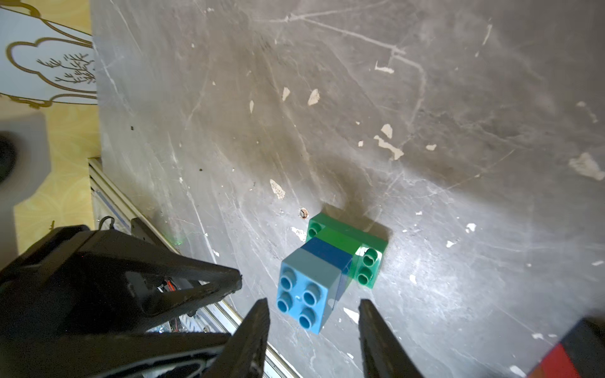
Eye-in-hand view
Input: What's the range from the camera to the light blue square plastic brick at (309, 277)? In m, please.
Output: 0.118m
